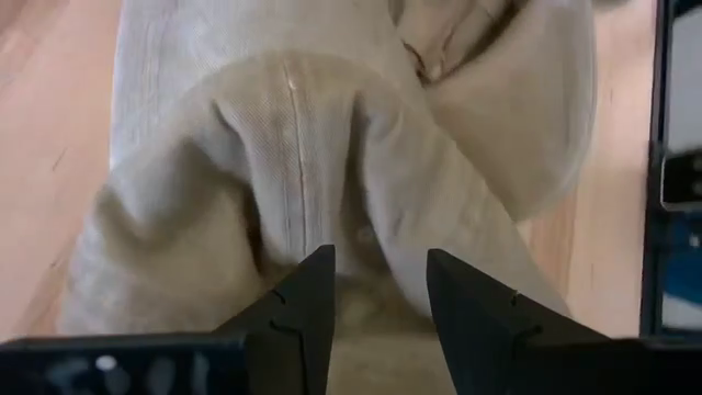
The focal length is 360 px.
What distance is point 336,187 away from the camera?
127mm

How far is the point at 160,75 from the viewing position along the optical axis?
0.476 feet

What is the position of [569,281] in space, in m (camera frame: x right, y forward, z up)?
(0.155, 0.254, -0.058)

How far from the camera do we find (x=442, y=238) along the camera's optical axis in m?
0.134

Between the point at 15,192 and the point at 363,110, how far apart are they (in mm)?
149

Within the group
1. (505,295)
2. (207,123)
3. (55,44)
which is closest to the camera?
(505,295)

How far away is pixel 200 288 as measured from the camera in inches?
5.21

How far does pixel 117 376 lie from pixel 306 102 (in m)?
0.097

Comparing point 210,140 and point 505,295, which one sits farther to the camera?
point 210,140

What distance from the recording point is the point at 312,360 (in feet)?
0.226

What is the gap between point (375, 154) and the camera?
12.7cm

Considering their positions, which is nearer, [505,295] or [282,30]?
[505,295]

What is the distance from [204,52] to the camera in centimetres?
13.8

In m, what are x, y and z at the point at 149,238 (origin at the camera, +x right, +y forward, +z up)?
(-0.073, 0.127, -0.014)

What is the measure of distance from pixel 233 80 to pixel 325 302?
8.0cm

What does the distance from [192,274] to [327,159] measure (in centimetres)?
6.6

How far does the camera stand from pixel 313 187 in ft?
0.405
